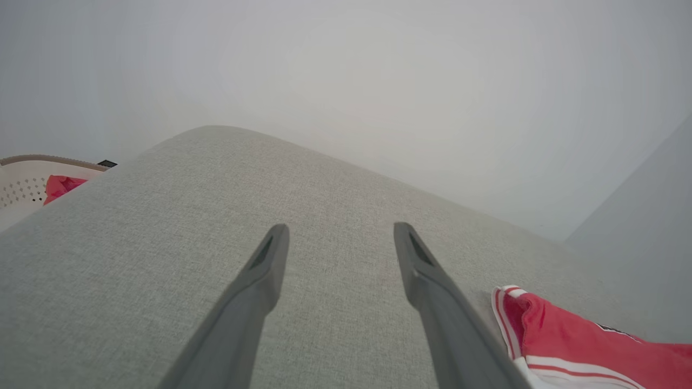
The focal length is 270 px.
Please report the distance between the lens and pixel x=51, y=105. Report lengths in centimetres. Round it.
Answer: Roughly 70 cm.
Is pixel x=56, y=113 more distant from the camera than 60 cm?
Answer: Yes.
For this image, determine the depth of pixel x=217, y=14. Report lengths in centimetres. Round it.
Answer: Roughly 56 cm.
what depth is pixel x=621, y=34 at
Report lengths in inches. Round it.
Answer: Roughly 18 in.
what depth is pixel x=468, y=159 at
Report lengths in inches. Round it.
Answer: Roughly 26 in.
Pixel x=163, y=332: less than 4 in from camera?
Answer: No.
